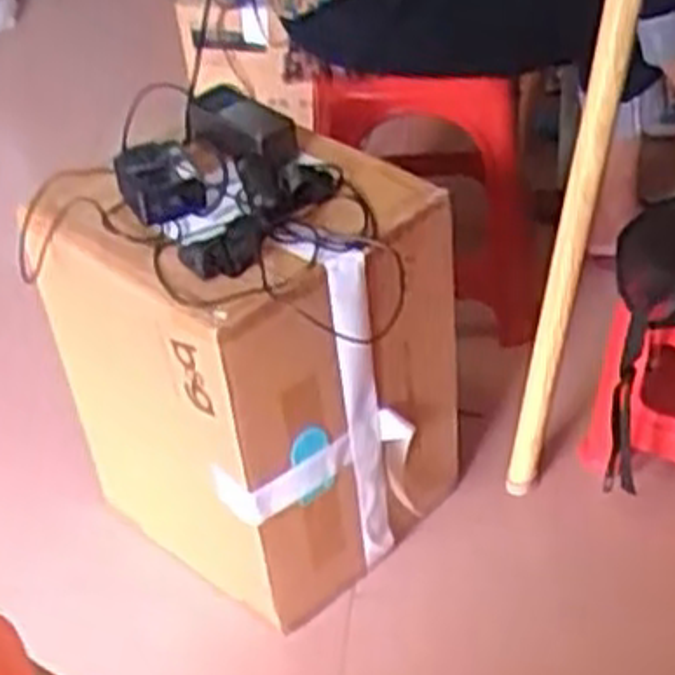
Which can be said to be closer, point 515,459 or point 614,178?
point 515,459

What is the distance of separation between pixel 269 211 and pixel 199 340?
0.159 metres

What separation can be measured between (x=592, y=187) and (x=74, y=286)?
2.060 ft

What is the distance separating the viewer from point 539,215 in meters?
1.997

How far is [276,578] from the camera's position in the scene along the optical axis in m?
1.336

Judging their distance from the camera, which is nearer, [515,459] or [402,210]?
[402,210]

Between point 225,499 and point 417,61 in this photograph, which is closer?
point 225,499

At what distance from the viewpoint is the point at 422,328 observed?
1.418 meters

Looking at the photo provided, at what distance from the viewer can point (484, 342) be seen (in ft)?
5.939

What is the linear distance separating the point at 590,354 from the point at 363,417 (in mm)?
635

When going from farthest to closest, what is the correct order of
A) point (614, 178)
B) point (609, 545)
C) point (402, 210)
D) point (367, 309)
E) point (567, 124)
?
point (567, 124) → point (614, 178) → point (609, 545) → point (402, 210) → point (367, 309)

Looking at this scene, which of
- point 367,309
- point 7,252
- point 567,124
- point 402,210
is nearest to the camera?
point 367,309

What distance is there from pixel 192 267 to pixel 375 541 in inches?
16.74

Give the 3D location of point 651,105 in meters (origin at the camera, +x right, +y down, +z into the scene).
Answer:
(0.481, -0.356, 1.817)

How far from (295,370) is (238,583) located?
0.296 metres

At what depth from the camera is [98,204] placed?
4.200 feet

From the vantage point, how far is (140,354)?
1270 mm

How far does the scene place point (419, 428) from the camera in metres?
1.501

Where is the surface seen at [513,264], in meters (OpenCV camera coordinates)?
(0.308, -0.129, 2.083)

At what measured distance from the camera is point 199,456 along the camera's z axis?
4.219 ft

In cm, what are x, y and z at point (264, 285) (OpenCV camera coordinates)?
(-7.1, -5.1, 118.3)

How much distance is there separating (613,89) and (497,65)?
0.856 feet

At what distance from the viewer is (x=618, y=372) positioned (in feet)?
4.630
